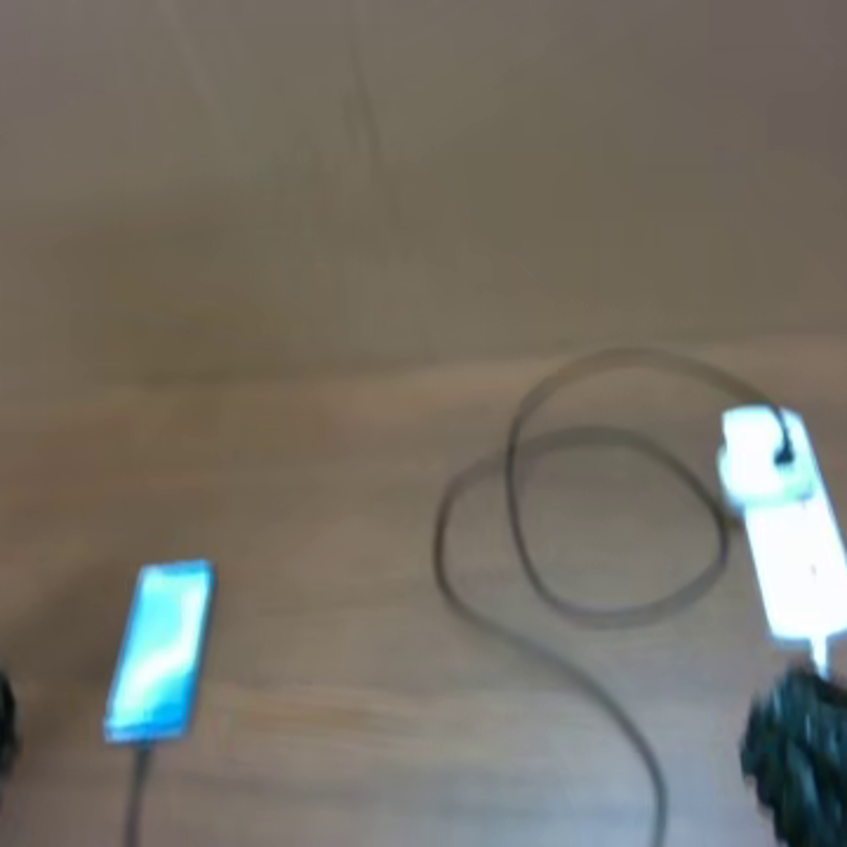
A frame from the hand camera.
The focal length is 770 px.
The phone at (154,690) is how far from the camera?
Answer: 658 millimetres
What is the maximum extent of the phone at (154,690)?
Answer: 166 millimetres
